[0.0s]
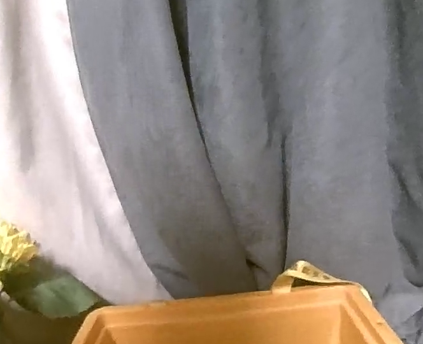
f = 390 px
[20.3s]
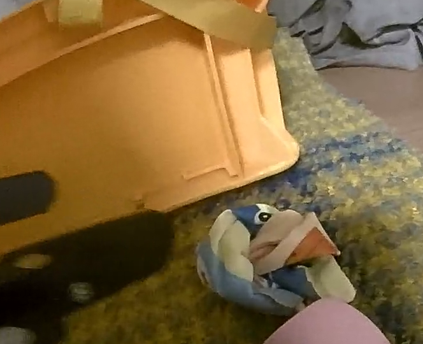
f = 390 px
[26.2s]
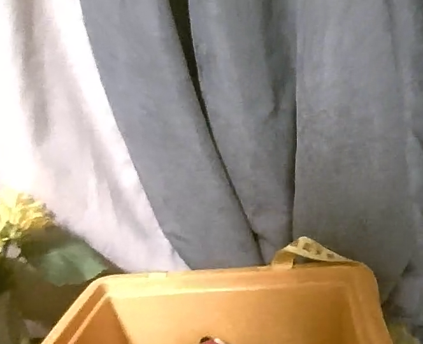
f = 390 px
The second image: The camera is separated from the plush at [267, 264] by 14.5 centimeters.
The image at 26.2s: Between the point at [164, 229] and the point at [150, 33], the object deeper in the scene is the point at [164, 229].
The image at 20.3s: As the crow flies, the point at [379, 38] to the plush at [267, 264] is 31.3 centimeters.
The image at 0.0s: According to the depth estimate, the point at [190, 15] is 38.9 centimeters from the camera.
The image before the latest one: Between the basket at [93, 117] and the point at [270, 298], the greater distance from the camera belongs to the basket at [93, 117].
